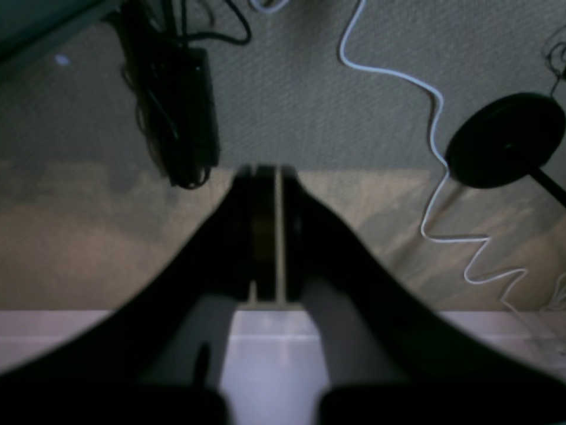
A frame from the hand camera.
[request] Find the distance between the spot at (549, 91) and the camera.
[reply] Around 0.596 meters
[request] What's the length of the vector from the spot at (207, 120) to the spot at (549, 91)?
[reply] Around 0.622 meters
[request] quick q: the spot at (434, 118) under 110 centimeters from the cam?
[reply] Yes
